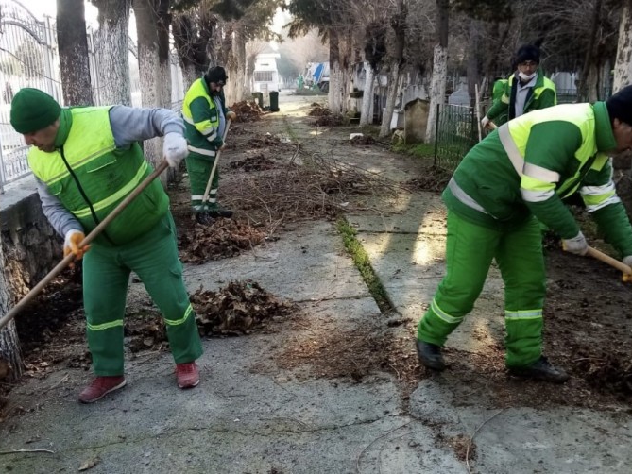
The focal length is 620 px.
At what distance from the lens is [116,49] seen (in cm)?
742

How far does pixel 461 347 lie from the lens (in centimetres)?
389

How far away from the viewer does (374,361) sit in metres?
3.76

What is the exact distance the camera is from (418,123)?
13696mm

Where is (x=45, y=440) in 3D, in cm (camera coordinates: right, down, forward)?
(-136, 103, 311)

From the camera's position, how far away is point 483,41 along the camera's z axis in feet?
76.6

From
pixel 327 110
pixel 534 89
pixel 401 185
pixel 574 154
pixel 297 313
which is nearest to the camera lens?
pixel 574 154

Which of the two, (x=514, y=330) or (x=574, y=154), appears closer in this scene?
(x=574, y=154)

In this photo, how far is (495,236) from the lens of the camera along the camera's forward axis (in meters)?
3.25

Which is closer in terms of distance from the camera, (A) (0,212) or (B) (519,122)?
(B) (519,122)

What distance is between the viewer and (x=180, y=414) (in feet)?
10.7

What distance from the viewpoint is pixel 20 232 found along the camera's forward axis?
5162mm

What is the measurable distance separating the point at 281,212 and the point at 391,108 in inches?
349

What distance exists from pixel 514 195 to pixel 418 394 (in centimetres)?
117

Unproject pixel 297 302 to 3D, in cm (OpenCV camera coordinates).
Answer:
(-15, 52, 486)

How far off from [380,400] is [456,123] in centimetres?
737

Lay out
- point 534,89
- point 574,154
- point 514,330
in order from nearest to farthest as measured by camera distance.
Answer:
point 574,154, point 514,330, point 534,89

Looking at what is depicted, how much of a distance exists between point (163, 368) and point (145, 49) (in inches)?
290

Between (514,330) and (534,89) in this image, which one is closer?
(514,330)

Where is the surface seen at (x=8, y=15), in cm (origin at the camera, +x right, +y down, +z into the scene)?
(-284, -205, 570)

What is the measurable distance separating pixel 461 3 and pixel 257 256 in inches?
313

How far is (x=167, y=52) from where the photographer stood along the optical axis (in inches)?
448

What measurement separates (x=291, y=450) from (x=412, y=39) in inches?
826
